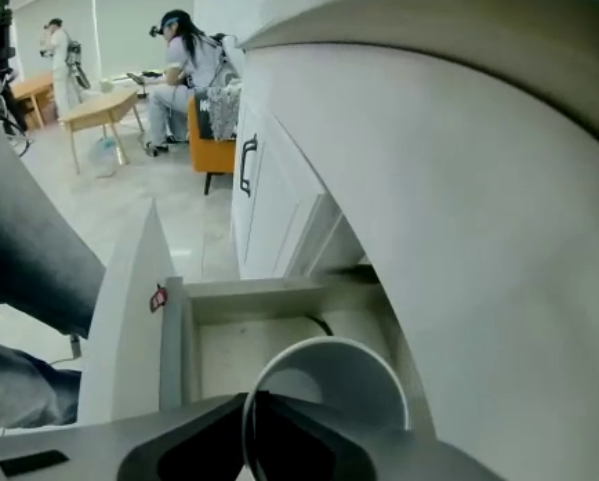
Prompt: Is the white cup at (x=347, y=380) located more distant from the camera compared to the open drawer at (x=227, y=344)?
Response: no

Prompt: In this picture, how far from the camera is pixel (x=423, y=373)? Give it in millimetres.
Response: 63

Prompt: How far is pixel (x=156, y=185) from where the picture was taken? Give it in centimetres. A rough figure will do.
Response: 111

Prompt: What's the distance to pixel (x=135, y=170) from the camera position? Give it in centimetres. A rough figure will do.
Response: 118

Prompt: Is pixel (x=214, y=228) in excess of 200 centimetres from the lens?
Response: no

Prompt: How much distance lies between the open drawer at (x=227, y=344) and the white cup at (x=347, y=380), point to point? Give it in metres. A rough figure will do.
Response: 0.12

